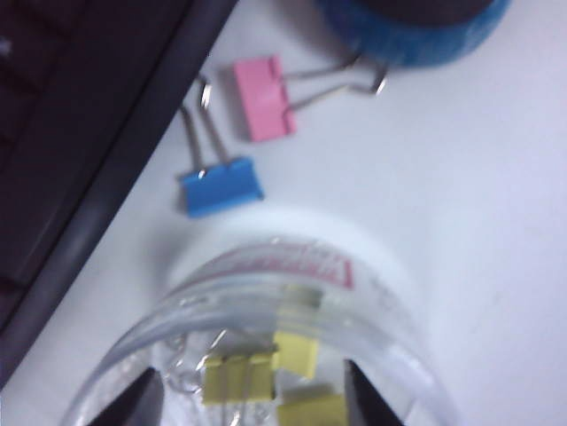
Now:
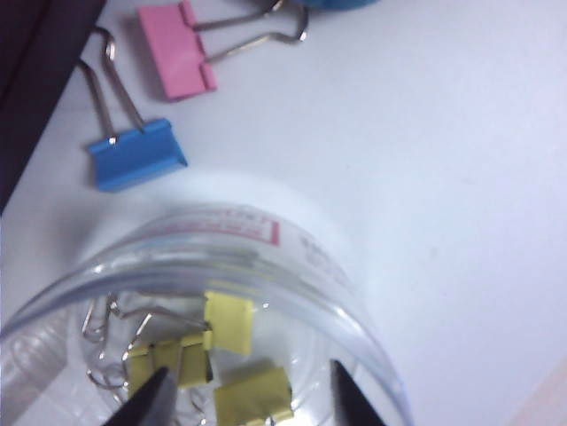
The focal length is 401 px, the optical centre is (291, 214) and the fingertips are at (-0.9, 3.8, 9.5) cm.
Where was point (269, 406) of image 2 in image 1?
out of view
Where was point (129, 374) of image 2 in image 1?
[202, 382]
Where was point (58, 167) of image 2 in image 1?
[155, 194]
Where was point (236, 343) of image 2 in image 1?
[301, 367]
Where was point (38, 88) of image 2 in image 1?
[146, 129]
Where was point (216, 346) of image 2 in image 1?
[282, 367]
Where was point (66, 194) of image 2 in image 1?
[159, 219]
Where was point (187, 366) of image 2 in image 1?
[254, 383]
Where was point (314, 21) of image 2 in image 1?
[391, 75]
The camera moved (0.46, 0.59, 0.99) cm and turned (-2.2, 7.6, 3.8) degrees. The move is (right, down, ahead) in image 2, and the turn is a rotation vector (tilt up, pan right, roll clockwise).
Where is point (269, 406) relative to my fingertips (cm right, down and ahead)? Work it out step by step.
Match in image 1: out of view, so can't triangulate
Depth ≈ 13.3 cm
Right of the camera = (x − centre x) × depth ÷ focal length = (269 − 291) × 13.3 ÷ 401 = -0.7 cm
Down from the camera = (y − centre y) × depth ÷ focal length = (406 − 214) × 13.3 ÷ 401 = 6.4 cm
Offset = (right, down, depth) − fingertips = (-0.7, 6.4, 13.3) − (-0.9, 3.8, 9.5) = (0.2, 2.6, 3.8) cm
Would the fingertips close on that exact spot? no
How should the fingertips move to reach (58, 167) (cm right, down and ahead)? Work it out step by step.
Match in image 1: (155, 194)
Lens distortion: small
With the camera's turn undone = (155, 194) rotated by (2.2, -7.6, -3.8) degrees = (90, 188)
Disparity in x = 90 − 58 = 32 px
Pixels from centre = 90 − 291 = -201 px
Depth = (focal length × move right − pixels from centre × move ahead) ÷ disparity = (401 × 0.46 − (-201) × 0.99) ÷ 32 = (184.46 − (-198.99)) ÷ 32 = 383.45 ÷ 32 = 12.0 cm
Right of the camera = (x − centre x) × depth ÷ focal length = (58 − 291) × 12.0 ÷ 401 = -7.0 cm
Down from the camera = (y − centre y) × depth ÷ focal length = (167 − 214) × 12.0 ÷ 401 = -1.4 cm
Offset = (right, down, depth) − fingertips = (-7.0, -1.4, 12.0) − (-0.9, 3.8, 9.5) = (-6.1, -5.2, 2.5) cm
Would the fingertips close on that exact spot? no
